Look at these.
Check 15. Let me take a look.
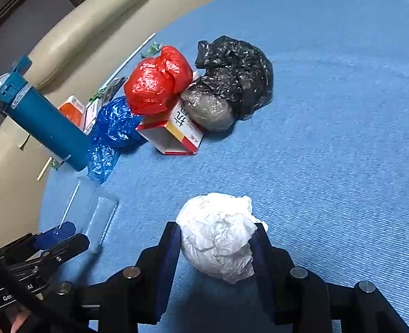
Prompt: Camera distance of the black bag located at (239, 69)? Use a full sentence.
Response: The range from the camera to the black bag located at (239, 69) is 22.0 centimetres.

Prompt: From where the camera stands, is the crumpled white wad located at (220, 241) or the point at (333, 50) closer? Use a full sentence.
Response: Of the two, the crumpled white wad located at (220, 241) and the point at (333, 50), the one nearest the camera is the crumpled white wad located at (220, 241).

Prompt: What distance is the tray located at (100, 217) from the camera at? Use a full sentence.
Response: The range from the camera to the tray located at (100, 217) is 23.7 centimetres.

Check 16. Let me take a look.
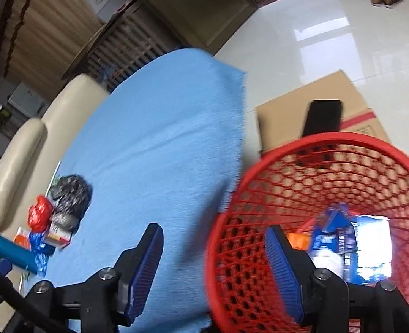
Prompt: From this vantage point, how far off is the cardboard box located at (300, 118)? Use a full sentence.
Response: The cardboard box located at (300, 118) sits 42.4 centimetres from the camera.

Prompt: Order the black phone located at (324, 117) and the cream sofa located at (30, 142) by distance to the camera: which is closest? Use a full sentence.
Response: Between the cream sofa located at (30, 142) and the black phone located at (324, 117), the nearer to the camera turns out to be the black phone.

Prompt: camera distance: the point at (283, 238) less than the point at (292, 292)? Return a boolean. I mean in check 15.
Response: False

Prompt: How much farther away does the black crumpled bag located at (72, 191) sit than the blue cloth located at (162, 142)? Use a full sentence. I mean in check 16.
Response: Depth-wise, the black crumpled bag located at (72, 191) exceeds the blue cloth located at (162, 142) by 6.3 centimetres.

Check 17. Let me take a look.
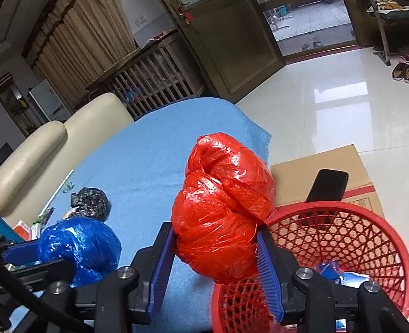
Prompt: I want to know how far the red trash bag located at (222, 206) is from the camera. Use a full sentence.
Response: The red trash bag located at (222, 206) is at a depth of 11.6 centimetres.

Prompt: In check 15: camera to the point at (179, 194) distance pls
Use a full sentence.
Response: In camera coordinates, the point at (179, 194) has a depth of 22.2 centimetres.

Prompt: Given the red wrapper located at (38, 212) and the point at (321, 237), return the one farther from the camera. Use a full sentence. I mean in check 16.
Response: Between the red wrapper located at (38, 212) and the point at (321, 237), the greater distance from the camera belongs to the red wrapper located at (38, 212).

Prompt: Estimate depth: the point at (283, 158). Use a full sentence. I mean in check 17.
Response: The estimated depth of the point at (283, 158) from the camera is 126.2 centimetres.

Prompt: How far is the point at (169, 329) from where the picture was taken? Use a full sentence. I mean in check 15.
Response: The estimated depth of the point at (169, 329) from the camera is 14.9 centimetres.

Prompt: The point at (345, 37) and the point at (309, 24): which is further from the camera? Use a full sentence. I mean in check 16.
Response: When the point at (345, 37) and the point at (309, 24) are compared by camera distance, the farther is the point at (309, 24).

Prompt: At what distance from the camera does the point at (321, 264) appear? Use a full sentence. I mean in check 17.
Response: Looking through the camera, the point at (321, 264) is about 30.9 centimetres away.

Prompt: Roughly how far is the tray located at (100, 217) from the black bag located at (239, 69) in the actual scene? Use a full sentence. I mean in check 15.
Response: The actual distance between the tray located at (100, 217) and the black bag located at (239, 69) is close to 21.6 centimetres.

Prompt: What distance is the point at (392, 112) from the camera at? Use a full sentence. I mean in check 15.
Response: Relative to the camera, the point at (392, 112) sits at a depth of 14.7 centimetres.

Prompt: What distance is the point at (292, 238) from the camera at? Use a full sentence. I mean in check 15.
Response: Looking through the camera, the point at (292, 238) is about 14.6 centimetres away.

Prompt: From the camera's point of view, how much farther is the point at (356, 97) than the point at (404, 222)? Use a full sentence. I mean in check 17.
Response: Relative to the camera, the point at (356, 97) is deeper than the point at (404, 222) by 68.8 centimetres.

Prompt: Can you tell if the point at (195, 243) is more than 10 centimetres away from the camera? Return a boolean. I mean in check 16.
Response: True

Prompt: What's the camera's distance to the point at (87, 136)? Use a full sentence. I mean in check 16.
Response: The estimated depth of the point at (87, 136) from the camera is 71.5 centimetres.

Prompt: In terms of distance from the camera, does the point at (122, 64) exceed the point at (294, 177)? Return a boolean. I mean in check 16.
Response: True

